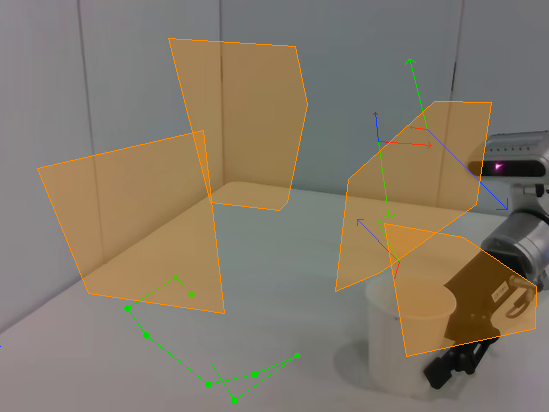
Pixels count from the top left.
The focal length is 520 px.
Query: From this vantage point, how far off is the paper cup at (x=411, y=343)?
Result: approx. 427 mm
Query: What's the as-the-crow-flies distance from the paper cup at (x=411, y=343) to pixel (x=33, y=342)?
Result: approx. 343 mm
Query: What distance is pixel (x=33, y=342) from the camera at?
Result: approx. 494 mm
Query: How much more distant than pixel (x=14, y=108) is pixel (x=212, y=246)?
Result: approx. 200 mm
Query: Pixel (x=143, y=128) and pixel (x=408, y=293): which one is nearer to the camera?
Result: pixel (x=408, y=293)
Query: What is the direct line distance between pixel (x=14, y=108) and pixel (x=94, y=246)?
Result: approx. 206 mm
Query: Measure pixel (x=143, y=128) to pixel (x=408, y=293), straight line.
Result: approx. 437 mm
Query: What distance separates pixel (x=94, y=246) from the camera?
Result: approx. 656 mm
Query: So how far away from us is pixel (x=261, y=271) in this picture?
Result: approx. 647 mm
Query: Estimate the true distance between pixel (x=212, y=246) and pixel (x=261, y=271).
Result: approx. 98 mm
